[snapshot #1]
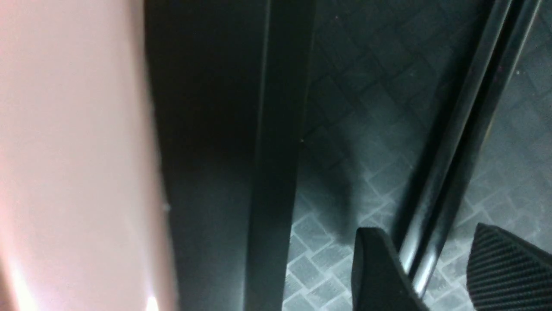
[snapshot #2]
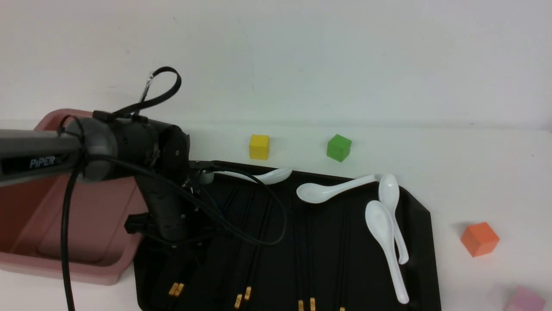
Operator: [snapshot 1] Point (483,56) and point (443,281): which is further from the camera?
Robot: Point (443,281) is the more distant one.
